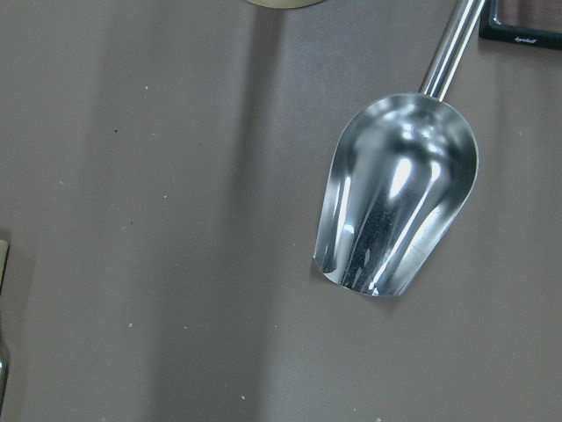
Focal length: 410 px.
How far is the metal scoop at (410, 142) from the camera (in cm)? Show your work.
True size ≈ 9.3 cm
Endpoints: (349, 122), (478, 165)
Size in pixels = √((478 − 349)² + (165 − 122)²) = 136 px
Depth = focal length × true size ÷ size in pixels = 410 × 9.3 ÷ 136 = 28.0 cm
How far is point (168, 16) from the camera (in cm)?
34.0
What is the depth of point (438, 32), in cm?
33.2
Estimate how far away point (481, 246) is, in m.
0.315
